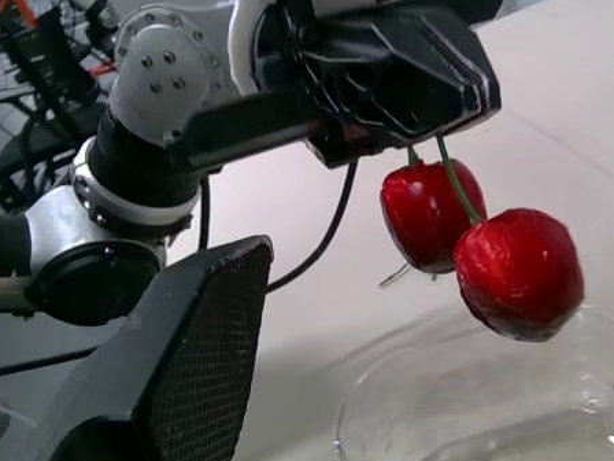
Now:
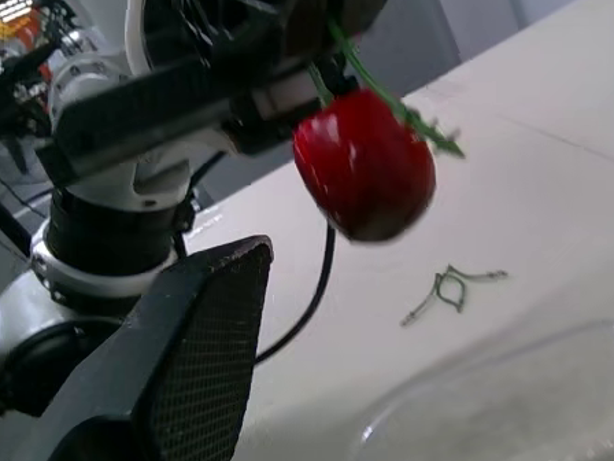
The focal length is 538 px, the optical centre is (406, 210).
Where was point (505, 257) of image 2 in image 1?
hidden
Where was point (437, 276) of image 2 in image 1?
hidden
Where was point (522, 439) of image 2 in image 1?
[485, 397]
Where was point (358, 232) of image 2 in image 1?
moved
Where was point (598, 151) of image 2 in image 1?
[574, 150]
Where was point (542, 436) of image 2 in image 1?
[501, 396]
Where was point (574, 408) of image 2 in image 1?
[530, 375]
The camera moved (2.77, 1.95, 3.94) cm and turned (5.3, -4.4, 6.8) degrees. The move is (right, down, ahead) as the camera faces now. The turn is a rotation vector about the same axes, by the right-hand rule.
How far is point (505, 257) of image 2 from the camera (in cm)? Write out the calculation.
Match in image 1: hidden, so can't triangulate
Estimated depth ≈ 38.8 cm
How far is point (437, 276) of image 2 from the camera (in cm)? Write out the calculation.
Match in image 1: hidden, so can't triangulate
Estimated depth ≈ 39.9 cm
